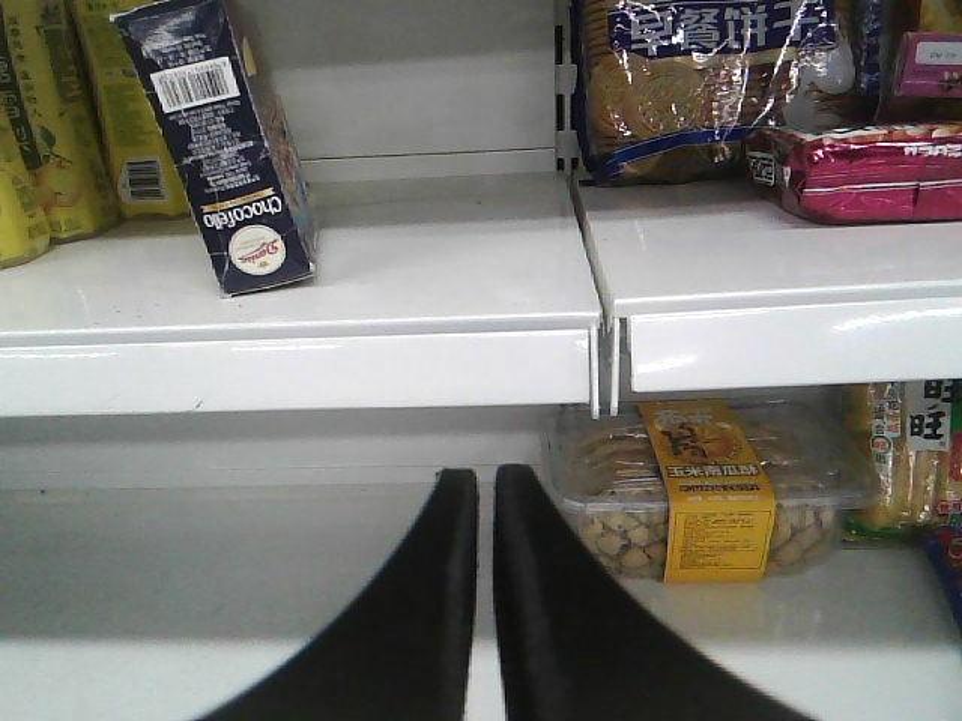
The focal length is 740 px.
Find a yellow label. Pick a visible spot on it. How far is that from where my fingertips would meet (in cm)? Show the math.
Where the fingertips would meet: pixel (481, 523), depth ≈ 12.0 cm
Yellow label: pixel (707, 497), depth ≈ 52.4 cm
Forward = object depth − fingertip depth = 52.4 − 12.0 = 40.4 cm
Right of the fingertips ≈ 15.9 cm
Down from the fingertips ≈ 8.2 cm
Total distance = √(forward² + right² + down²) = √(40.4² + 15.9² + 8.2²) = 44.2 cm
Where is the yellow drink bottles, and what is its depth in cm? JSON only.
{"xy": [60, 135], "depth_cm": 44.5}
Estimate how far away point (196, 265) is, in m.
0.393
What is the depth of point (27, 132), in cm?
43.3
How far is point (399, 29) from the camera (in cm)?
57.6
